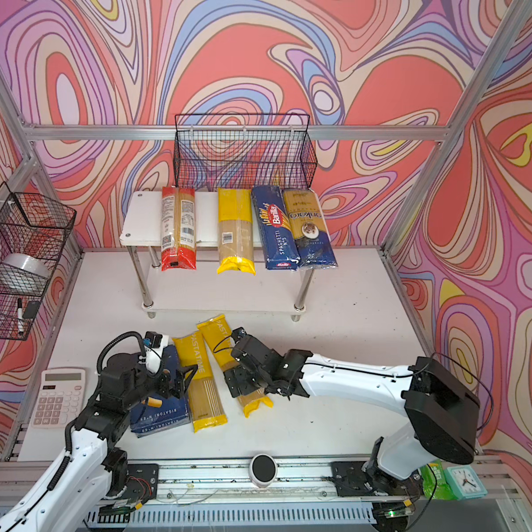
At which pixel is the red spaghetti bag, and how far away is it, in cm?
(179, 212), 78.8 cm
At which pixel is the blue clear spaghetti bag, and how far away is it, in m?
(315, 249), 0.730 m
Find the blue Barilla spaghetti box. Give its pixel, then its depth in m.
(281, 252), 0.692 m
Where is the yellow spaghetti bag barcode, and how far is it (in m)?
(236, 205), 0.810 m
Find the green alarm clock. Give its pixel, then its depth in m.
(463, 480), 0.736 m
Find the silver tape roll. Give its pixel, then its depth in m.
(20, 264), 0.750 m
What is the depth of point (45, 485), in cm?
48.2
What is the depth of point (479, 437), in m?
0.851
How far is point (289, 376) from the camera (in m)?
0.595
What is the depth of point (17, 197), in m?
0.837
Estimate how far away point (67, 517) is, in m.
0.525
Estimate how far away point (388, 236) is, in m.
1.247
